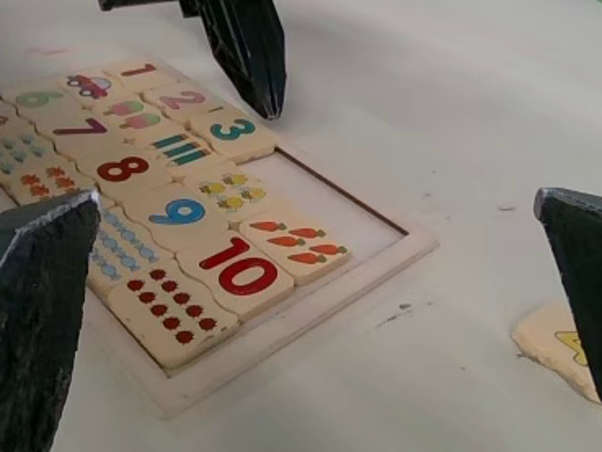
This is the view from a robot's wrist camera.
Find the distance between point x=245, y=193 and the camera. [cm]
From the viewpoint of this photo, point x=245, y=193 is 25.4 centimetres away.
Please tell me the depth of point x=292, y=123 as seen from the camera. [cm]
Seen from the camera, point x=292, y=123 lies at a depth of 31.4 centimetres.
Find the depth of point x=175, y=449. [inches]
The z-distance from the camera to point x=175, y=449 is 6.6 inches.
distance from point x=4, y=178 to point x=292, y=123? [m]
From point x=4, y=178 to point x=292, y=123 it is 0.137 metres.
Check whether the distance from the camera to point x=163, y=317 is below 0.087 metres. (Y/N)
N
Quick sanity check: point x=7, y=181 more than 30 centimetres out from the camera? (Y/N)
N
